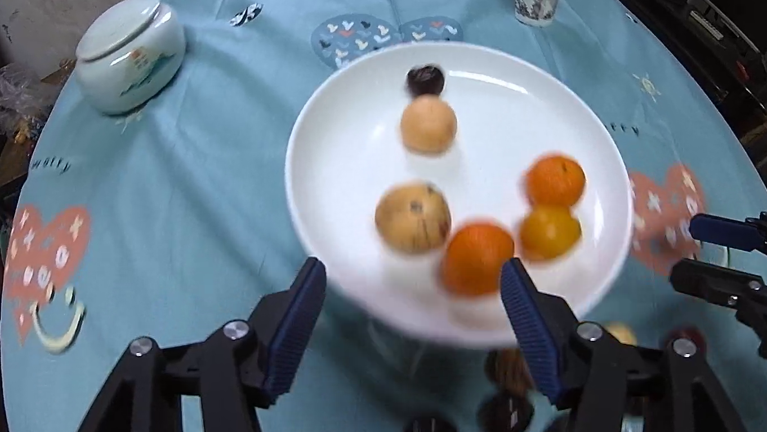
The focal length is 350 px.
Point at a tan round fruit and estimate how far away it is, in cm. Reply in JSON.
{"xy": [429, 126], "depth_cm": 24.6}
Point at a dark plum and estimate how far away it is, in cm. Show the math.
Position in the image: (424, 81)
Endpoints: (406, 83), (444, 79)
Size in the image = sqrt((444 - 406)**2 + (83 - 79)**2) = 38 px
True size ~ 3.2 cm
Distance from the camera = focal length * true size / size in the image = 350 * 3.2 / 38 = 29.5 cm
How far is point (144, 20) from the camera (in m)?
0.234
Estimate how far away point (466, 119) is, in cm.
28.7
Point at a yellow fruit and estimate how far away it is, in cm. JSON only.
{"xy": [550, 232], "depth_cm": 19.7}
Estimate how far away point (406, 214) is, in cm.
19.6
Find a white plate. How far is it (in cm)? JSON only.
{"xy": [350, 132], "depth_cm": 26.1}
